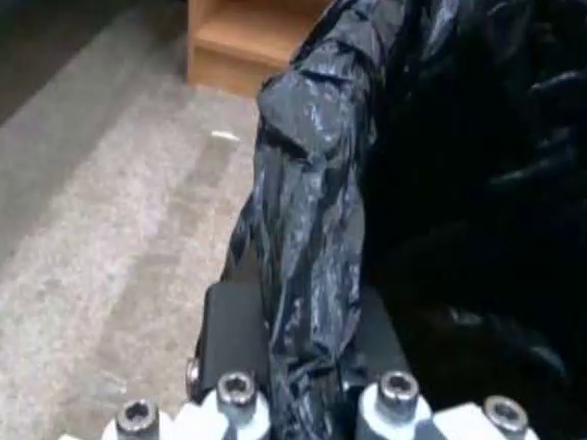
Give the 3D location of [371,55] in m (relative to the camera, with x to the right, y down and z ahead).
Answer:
(0.020, -0.032, 0.135)

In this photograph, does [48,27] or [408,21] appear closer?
[408,21]

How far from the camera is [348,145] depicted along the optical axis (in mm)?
120

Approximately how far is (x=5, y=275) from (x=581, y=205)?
563mm

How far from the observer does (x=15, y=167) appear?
67.6cm

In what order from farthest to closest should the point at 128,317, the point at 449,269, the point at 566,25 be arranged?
the point at 128,317 → the point at 449,269 → the point at 566,25

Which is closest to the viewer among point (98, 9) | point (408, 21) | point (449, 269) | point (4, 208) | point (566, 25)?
point (408, 21)

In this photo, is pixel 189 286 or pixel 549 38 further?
pixel 189 286

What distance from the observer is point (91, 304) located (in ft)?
1.761

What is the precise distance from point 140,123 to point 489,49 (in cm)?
70.9

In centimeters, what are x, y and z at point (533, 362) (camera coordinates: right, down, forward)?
(10.5, 4.7, 22.5)

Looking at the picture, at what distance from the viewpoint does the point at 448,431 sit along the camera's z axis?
0.078 metres

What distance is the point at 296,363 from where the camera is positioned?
0.314 feet

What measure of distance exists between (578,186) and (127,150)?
2.153 feet

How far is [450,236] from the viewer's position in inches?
8.35

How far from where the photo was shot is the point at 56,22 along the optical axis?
100.4 cm

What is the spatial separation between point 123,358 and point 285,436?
452mm

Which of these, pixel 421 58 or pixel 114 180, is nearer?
pixel 421 58

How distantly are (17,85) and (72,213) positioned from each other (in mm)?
313

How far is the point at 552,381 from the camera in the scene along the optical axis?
0.738ft

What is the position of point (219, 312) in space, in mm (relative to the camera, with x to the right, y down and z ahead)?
(-17, 16, 111)

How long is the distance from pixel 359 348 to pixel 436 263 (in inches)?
4.83

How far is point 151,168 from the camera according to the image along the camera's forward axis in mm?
722
